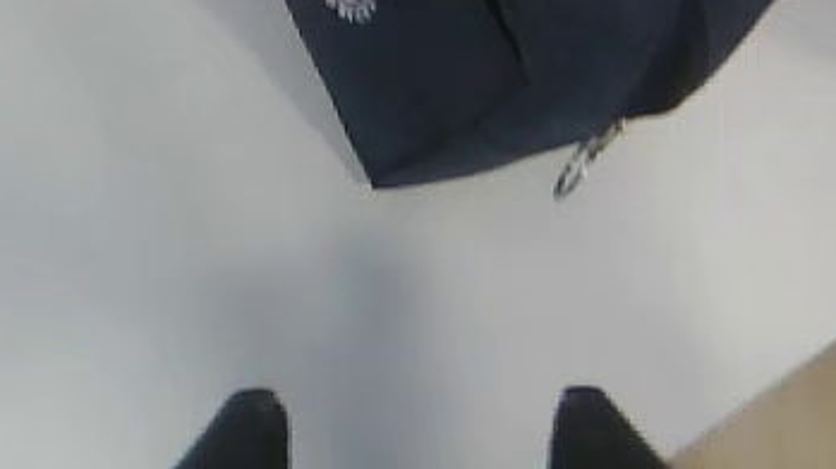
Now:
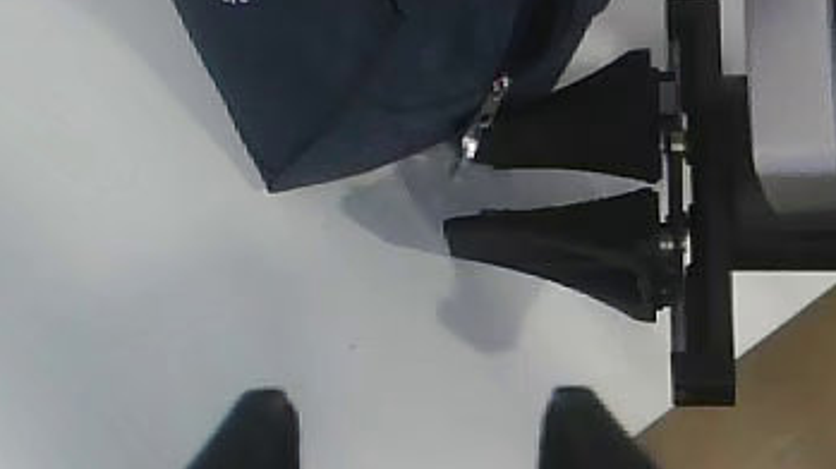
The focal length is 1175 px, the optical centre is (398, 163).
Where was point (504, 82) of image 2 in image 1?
[621, 123]
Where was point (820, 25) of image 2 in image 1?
moved
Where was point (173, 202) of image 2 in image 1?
[284, 198]
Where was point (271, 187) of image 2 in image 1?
[376, 184]
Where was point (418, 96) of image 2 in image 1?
[535, 137]
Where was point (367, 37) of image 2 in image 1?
[494, 94]
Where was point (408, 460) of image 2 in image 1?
[503, 450]
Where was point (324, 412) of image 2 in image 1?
[426, 404]
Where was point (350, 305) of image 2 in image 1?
[451, 299]
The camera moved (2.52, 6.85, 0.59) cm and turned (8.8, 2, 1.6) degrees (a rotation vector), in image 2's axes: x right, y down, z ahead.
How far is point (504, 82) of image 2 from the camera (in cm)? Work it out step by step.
In image 1: (621, 123)
Lens distortion: small
Corrected for the turn = (621, 123) rotated by (-8.8, -2, -1.6) degrees = (581, 298)
Disparity in y = 298 - 82 = 216 px
Pixels from centre = 298 - 163 = 135 px
Depth = (focal length · move down - pixels from centre · move ahead) / disparity = (1175 · 6.85 - 135 · 0.59) / 216 = (8048.75 - 79.65) / 216 = 7969.1 / 216 = 36.9 cm
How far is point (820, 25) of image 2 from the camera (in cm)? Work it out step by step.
In image 1: it moved, so can't triangulate
Estimated depth ≈ 27.2 cm
